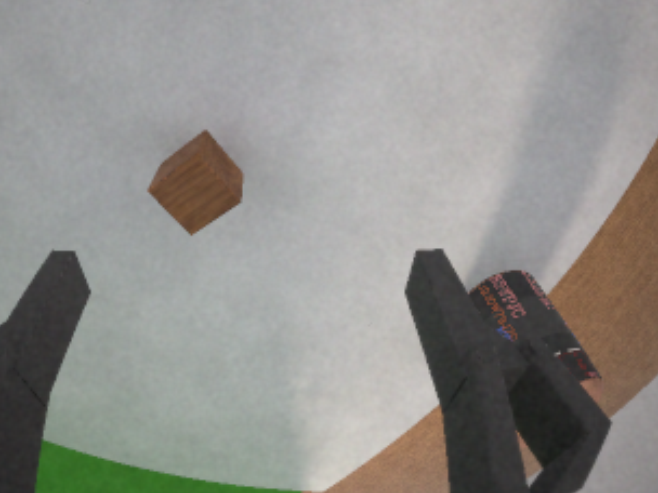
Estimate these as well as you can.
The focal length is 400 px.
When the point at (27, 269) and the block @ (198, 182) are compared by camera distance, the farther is the point at (27, 269).
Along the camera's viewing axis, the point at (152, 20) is 5.7 inches out.
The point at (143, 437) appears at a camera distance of 14.1 inches.
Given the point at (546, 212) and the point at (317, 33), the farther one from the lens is the point at (546, 212).
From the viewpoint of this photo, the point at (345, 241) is 9.3 inches away.
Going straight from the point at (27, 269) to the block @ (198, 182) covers 6.3 inches.
